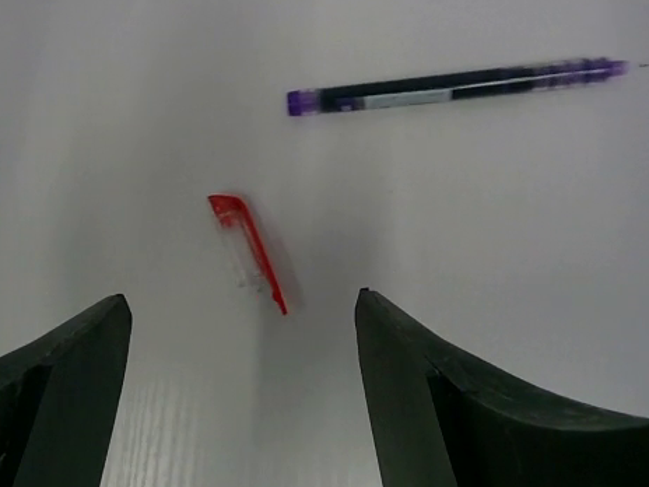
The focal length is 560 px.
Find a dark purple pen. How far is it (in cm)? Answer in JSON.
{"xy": [463, 84], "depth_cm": 19.7}
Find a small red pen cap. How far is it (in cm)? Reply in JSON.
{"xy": [246, 253], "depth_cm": 20.5}
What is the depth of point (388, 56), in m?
0.21
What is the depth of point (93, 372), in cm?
11.5
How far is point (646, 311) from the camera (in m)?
0.17
